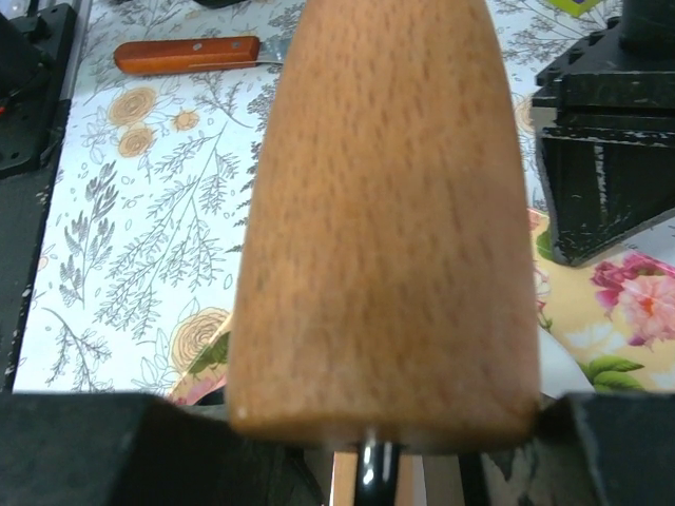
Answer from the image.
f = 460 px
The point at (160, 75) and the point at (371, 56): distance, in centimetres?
~36.8 cm
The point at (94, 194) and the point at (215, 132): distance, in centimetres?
~9.3 cm
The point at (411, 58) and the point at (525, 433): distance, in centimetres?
~4.7 cm
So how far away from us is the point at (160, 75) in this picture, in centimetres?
~37.5 cm
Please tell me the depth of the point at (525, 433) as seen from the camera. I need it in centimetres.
~4.8 cm
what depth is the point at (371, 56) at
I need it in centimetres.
~5.7 cm
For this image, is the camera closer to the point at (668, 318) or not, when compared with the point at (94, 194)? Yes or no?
yes
